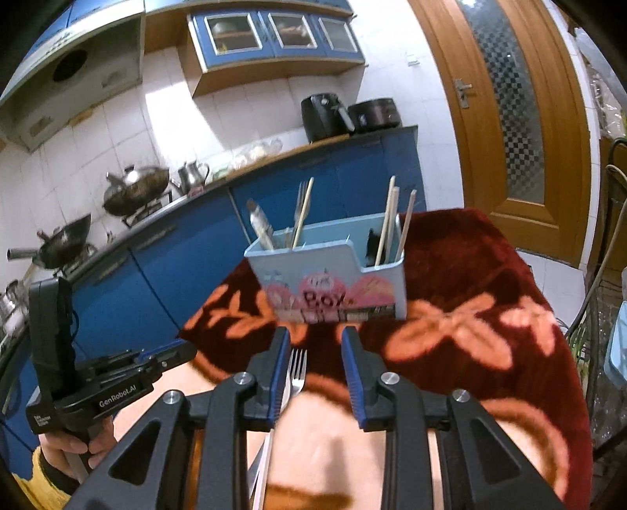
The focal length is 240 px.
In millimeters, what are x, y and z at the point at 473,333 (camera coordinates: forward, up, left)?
(211, -65, -171)

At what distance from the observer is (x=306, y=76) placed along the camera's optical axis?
4.059 ft

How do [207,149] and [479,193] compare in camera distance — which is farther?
[479,193]

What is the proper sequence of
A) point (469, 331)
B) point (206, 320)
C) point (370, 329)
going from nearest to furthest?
point (469, 331)
point (370, 329)
point (206, 320)

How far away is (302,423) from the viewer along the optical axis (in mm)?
195

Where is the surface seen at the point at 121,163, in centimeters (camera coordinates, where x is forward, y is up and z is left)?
(80.1, 53.3, 94.0)

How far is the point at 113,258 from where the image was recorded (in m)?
0.544

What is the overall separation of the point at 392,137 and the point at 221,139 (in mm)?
944

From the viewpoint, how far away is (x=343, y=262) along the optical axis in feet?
0.832

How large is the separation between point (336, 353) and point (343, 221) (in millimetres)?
159

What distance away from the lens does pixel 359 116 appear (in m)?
1.215

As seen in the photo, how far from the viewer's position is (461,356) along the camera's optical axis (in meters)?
0.196

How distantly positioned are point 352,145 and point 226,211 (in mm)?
659

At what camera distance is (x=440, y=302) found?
0.952ft

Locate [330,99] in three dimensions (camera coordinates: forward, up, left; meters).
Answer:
(1.049, 0.929, -0.089)

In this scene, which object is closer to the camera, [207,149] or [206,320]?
[206,320]

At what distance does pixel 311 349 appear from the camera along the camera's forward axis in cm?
27.3

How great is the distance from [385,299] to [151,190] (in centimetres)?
87.1

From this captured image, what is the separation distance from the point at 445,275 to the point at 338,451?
26.7 centimetres

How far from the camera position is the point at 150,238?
2.007 feet

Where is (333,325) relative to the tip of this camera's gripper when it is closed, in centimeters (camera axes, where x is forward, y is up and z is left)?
(17.1, -3.1, -2.4)

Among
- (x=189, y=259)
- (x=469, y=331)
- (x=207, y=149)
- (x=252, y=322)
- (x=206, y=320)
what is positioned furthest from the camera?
(x=207, y=149)

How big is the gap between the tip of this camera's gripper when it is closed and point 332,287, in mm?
149

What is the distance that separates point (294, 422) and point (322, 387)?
47 mm

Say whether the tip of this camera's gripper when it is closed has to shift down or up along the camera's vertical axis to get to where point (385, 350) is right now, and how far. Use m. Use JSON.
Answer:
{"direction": "down", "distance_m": 0.047}

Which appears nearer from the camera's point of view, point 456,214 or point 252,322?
point 252,322

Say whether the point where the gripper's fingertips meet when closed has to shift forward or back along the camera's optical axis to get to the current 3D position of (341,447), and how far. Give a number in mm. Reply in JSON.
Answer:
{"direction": "forward", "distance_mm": 35}
